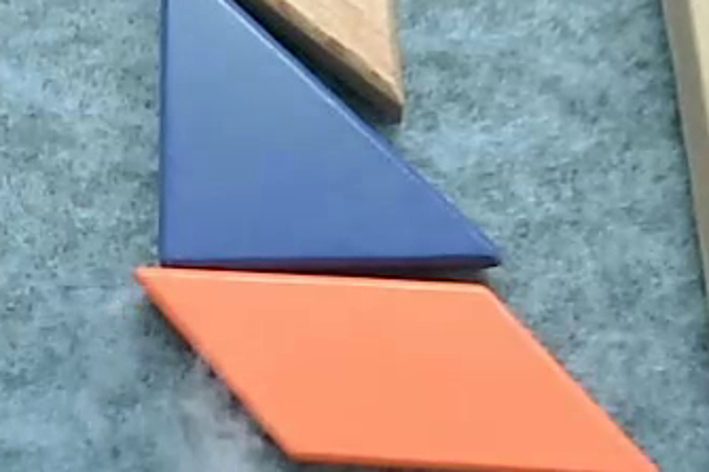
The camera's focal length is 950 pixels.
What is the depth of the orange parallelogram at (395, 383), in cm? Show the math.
Real span ~ 2.5 cm
Edge pixels: (390, 465), (403, 280)
Span in the image = sqrt((403 - 390)**2 + (465 - 280)**2) = 185 px
Distance = focal length * real span / span in the image = 950 * 2.5 / 185 = 12.8 cm
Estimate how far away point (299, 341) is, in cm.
12.7
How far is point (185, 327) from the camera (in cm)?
12.8
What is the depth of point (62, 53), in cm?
14.3
